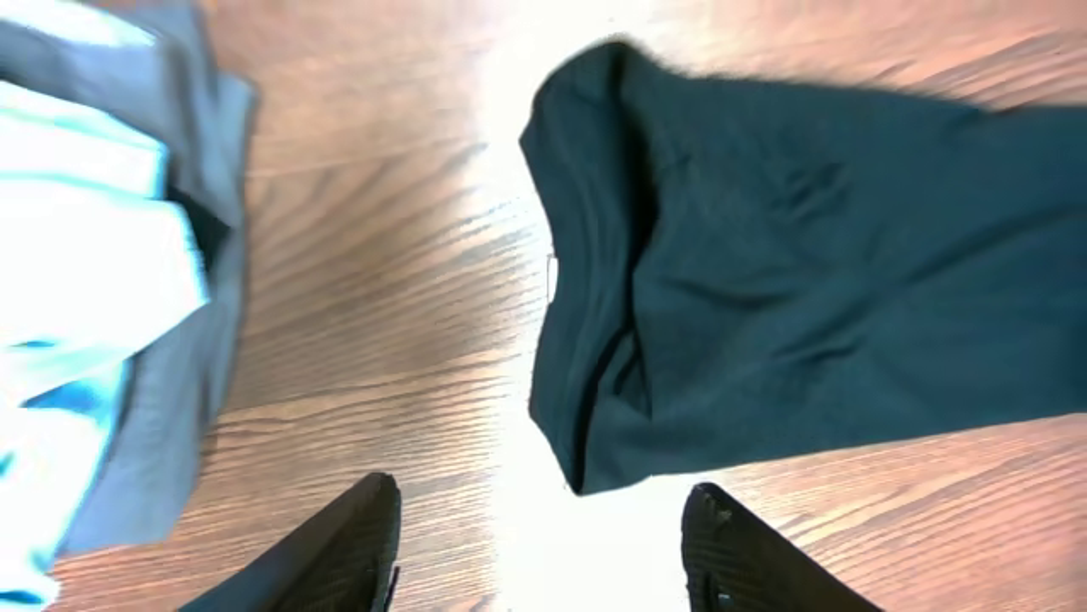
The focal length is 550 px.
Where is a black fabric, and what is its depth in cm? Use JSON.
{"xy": [821, 237], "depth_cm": 34.0}
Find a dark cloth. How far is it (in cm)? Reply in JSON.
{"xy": [157, 84], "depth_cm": 23.0}
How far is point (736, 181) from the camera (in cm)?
32.7
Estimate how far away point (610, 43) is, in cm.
30.5
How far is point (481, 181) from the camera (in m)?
0.311
